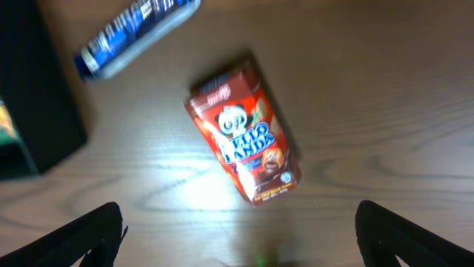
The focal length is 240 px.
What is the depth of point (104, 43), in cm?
22.9
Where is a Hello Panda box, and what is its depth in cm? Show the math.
Pixel: (229, 108)
Opposite edges: (214, 153), (278, 120)
Size in pixels = √((278 − 214)² + (153 − 120)²) = 72 px
Physical size ≈ 7.6 cm
Depth = focal length × physical size ÷ size in pixels = 240 × 7.6 ÷ 72 = 25.3 cm
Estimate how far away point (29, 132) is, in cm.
20.9
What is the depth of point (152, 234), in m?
0.34
